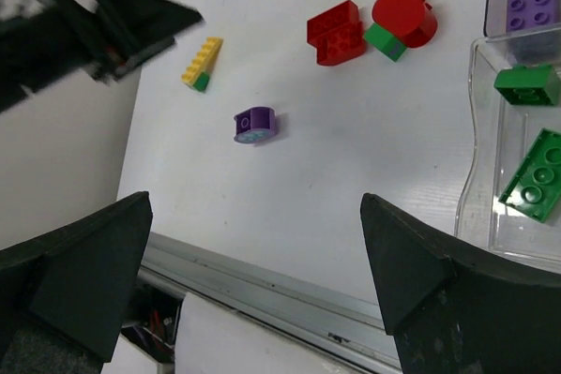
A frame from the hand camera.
> If a grayscale depth render shows close things white and distant things black, which would be whiter, the purple lego at pixel <255, 123> or the purple brick at pixel <533, 6>?
the purple brick
> If the gripper must move toward the green lego at pixel <533, 193>, should it shift right or left in the camera image?
right
> If the purple brick at pixel <533, 6> were nudged slightly to the right from the camera's view, would the purple brick at pixel <533, 6> and the purple lego at pixel <255, 123> end up further apart or closer together?
further apart
> Always grabbing the rightmost remaining item in view, which of the purple lego at pixel <255, 123> or the green lego at pixel <533, 193> gets picked second?
the purple lego
> Which of the purple brick at pixel <533, 6> or the green lego at pixel <533, 193> has the larger y coordinate if y increases downward in the image?
the green lego
> If the true camera distance of the green lego at pixel <533, 193> were mistakenly recorded as the distance of the purple lego at pixel <255, 123>, would the recorded value for the purple lego at pixel <255, 123> be too high or too low?
too low
